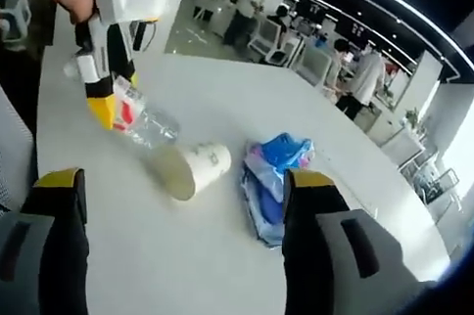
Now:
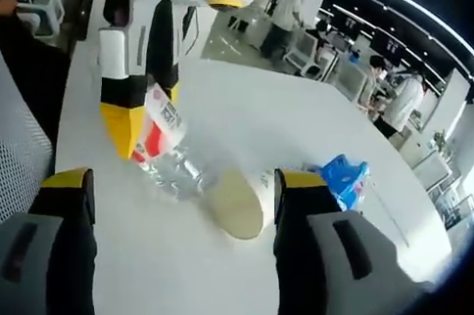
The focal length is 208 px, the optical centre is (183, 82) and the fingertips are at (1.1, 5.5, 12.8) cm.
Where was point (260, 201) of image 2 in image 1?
[191, 168]
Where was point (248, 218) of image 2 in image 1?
[184, 183]
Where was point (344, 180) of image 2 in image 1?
[288, 155]
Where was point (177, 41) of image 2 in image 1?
[128, 46]
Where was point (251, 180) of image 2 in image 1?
[185, 152]
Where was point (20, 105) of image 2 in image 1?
[7, 104]
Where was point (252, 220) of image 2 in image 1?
[187, 184]
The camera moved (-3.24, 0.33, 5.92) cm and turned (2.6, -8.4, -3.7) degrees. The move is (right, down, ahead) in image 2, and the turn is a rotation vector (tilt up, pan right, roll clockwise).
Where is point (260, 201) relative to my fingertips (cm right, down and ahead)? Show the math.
In image 1: (191, 168)
Lens distortion: too large to triangulate
Estimated depth ≈ 14.7 cm
Right of the camera ≈ 6.6 cm
Down from the camera ≈ 10.1 cm
From the fingertips = (right, down, depth) - fingertips = (6.6, 10.1, 14.7) - (1.1, 5.5, 12.8) = (5.5, 4.6, 1.9) cm
Would the fingertips close on that exact spot? no
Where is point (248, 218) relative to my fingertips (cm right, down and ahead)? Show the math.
In image 1: (184, 183)
Lens distortion: too large to triangulate
Estimated depth ≈ 15.2 cm
Right of the camera ≈ 5.9 cm
Down from the camera ≈ 12.4 cm
From the fingertips = (right, down, depth) - fingertips = (5.9, 12.4, 15.2) - (1.1, 5.5, 12.8) = (4.8, 6.9, 2.4) cm
Would the fingertips close on that exact spot? no
